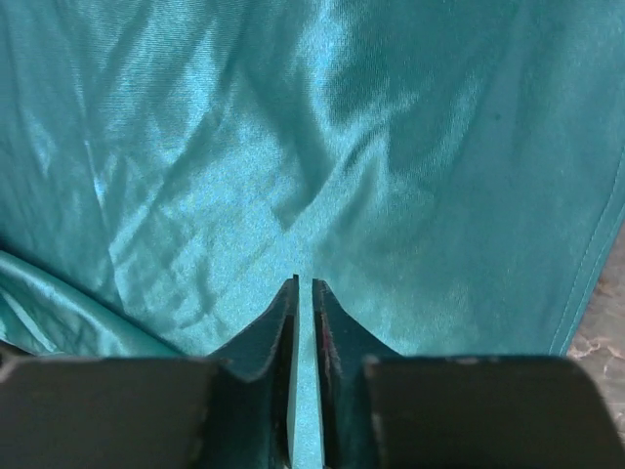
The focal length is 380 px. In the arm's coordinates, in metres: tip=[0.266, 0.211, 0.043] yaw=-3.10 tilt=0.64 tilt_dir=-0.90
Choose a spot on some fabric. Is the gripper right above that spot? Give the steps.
Fabric: at (417, 155)
Where the gripper would land: (334, 256)
Offset right in the picture ≈ 0.033 m
Offset up in the picture ≈ 0.049 m
Picture right, in the arm's axes = (cos(yaw), sin(yaw)) = (cos(-3.10), sin(-3.10)) = (-0.999, -0.042)
Picture up, in the arm's axes = (-sin(yaw), cos(yaw)) = (0.042, -0.999)
Move = offset right · picture right + offset up · picture up = 0.033 · (-0.999, -0.042) + 0.049 · (0.042, -0.999) = (-0.031, -0.050) m
Target = tip + move = (0.266, 0.211) + (-0.031, -0.050) = (0.235, 0.161) m
Distance to move = √((-0.031)² + (-0.050)²) = 0.059 m
Lined up (within 0.02 m)? 0.059 ≥ 0.02, so no
